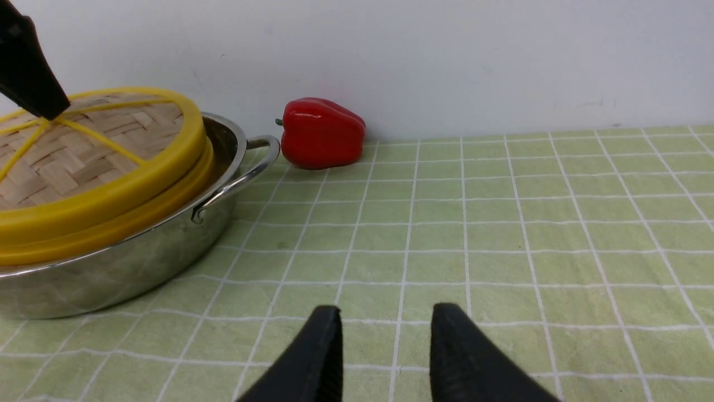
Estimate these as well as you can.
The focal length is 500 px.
camera depth of the pot at pixel <139, 263>: 31.5 centimetres
camera depth of the point at <497, 124>: 49.8 centimetres
closer to viewer the pepper at pixel <321, 134> vs the lid at pixel <83, 156>: the lid
dist the point at <491, 199> to the pot at pixel <139, 263>: 25.9 centimetres
the point at <486, 49> range from camera: 45.7 centimetres
